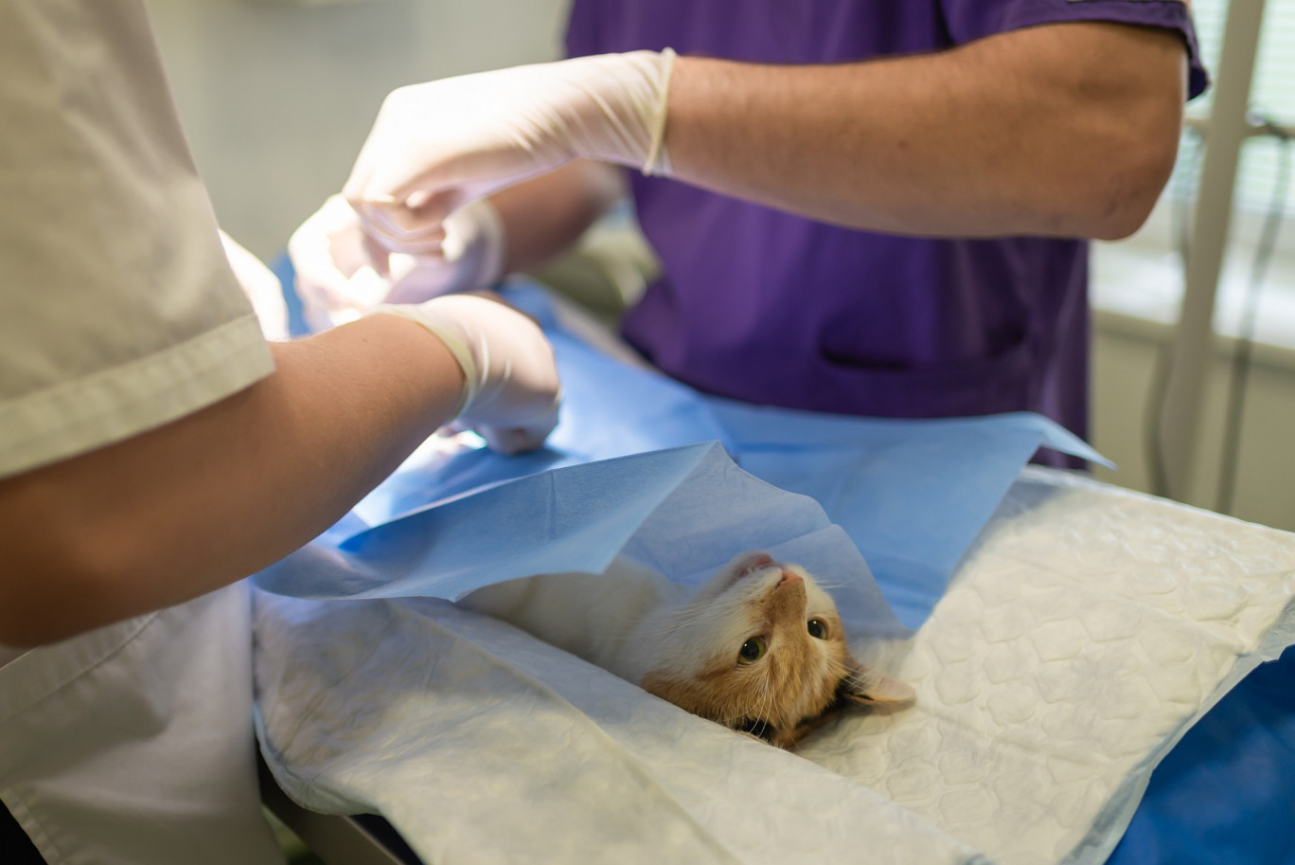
Find out if the white latex glove @ (504, 137) is farther than 20 cm from the camera
Return JSON. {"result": true}
Verify: the cat @ (707, 640) has smaller depth from the camera than point (691, 143). Return JSON. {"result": true}
Report the point-to-point distance between the white latex glove @ (504, 137) and the cat @ (707, 640). Report lengths in cm. Return JSON. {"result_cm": 24.8}
Would point (119, 546) be farther from the viewpoint than point (768, 3)? Return JSON. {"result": false}
How far is point (872, 147) from me, looking through this camera (cm)? Return JSON. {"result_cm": 52.4}
